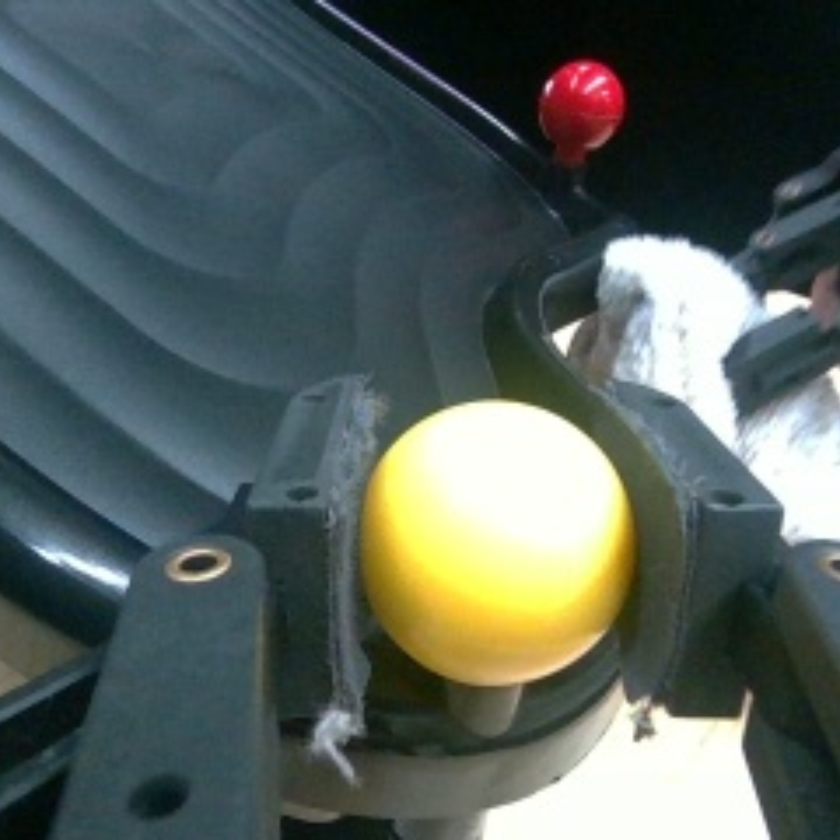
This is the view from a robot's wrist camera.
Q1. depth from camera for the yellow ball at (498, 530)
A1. around 3.3 inches

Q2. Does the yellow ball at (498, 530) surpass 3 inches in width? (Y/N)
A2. N

